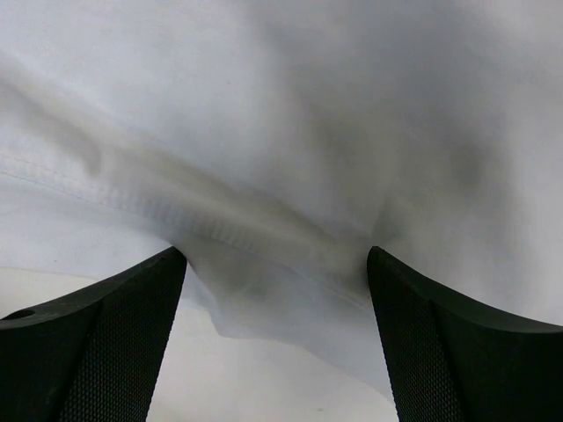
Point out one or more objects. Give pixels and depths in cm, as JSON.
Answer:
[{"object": "clothing", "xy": [289, 133], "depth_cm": 12.4}]

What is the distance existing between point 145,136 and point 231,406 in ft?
0.720

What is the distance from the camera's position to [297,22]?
103 mm

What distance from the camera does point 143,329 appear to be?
106 mm

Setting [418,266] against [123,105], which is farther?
[418,266]

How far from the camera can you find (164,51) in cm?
11.3

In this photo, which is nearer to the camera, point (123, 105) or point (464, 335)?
point (464, 335)

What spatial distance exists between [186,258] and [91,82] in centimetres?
7.7

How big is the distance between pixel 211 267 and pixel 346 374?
0.404 feet

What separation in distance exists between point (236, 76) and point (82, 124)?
0.204 ft

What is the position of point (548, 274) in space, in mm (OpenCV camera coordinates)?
(115, 29, 152)

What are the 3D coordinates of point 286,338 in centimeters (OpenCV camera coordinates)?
(-0.2, 7.4, 19.6)

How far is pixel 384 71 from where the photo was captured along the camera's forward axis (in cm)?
10.8

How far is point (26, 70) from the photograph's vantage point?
116mm

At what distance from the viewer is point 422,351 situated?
87 millimetres

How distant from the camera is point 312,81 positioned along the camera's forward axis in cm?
11.3

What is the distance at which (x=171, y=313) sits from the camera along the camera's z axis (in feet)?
0.433

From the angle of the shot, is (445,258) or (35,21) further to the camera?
(445,258)
